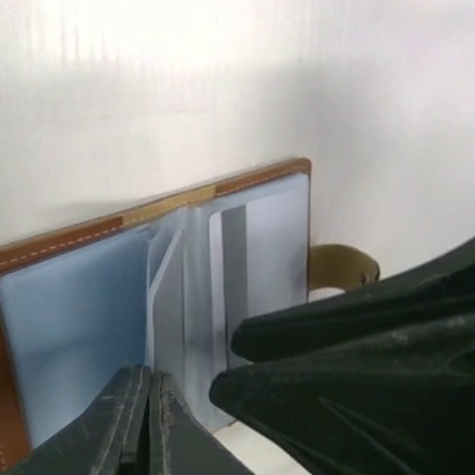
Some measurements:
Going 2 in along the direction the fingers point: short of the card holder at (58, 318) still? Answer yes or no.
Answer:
no
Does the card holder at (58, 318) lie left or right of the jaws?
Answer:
left
